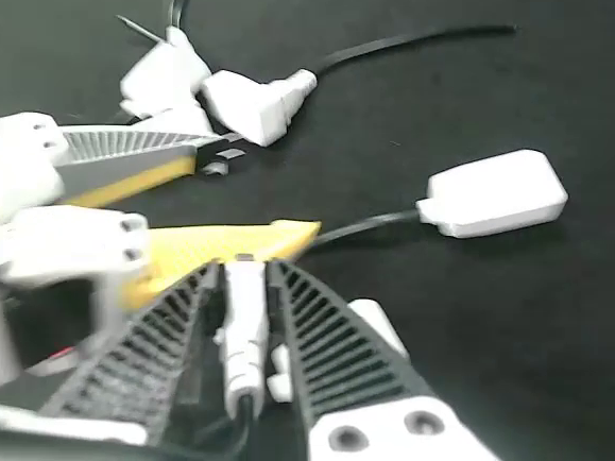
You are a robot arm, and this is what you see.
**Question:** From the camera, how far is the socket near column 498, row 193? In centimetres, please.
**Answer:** Approx. 22 centimetres

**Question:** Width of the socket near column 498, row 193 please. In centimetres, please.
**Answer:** Approx. 3 centimetres

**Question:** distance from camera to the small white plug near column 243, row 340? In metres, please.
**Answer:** Approx. 0.11 metres

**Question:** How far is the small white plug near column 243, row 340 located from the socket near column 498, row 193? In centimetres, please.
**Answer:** Approx. 16 centimetres

